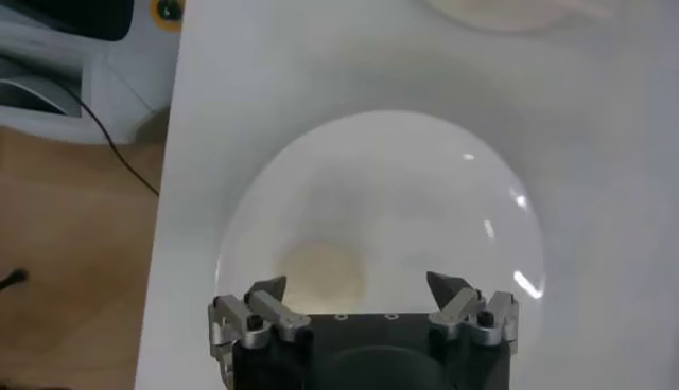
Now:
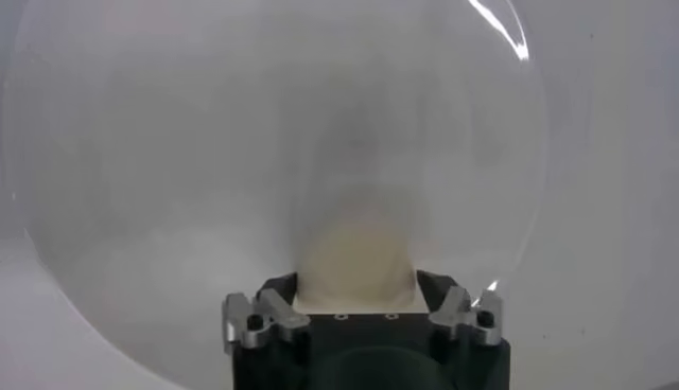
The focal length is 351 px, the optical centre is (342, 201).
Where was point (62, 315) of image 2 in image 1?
[205, 352]
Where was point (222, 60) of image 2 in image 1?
[342, 215]
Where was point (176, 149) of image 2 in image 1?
[302, 265]
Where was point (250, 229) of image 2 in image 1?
hidden
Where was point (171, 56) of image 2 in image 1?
[313, 210]
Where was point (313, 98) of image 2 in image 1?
[391, 245]
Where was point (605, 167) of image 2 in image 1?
[585, 320]
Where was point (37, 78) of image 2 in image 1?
[244, 219]
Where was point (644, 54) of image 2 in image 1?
[624, 244]
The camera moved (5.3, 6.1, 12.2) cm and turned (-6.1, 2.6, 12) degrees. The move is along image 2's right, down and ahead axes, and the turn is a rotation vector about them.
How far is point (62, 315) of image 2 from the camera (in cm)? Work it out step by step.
Match in image 1: (205, 352)
Lens distortion: small
Corrected for the turn = (205, 352) rotated by (6.1, -2.6, -12) degrees = (223, 337)
Disparity in x = 223 - 62 = 161 px
Pixels from centre = 223 - 342 = -119 px
Depth = (focal length * move right - pixels from centre * move ahead) / disparity = (351 * 5.3 - (-119) * 12.2) / 161 = (1860.3 - (-1451.8)) / 161 = 3312.1 / 161 = 20.6 cm
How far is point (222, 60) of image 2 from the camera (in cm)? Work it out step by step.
Match in image 1: (342, 215)
Lens distortion: small
Corrected for the turn = (342, 215) rotated by (6.1, -2.6, -12) degrees = (325, 179)
Disparity in y = 179 - 60 = 119 px
Pixels from centre = 179 - 201 = -22 px
Depth = (focal length * move down - pixels from centre * move ahead) / disparity = (351 * 6.1 - (-22) * 12.2) / 119 = (2141.1 - (-268.4)) / 119 = 2409.5 / 119 = 20.2 cm
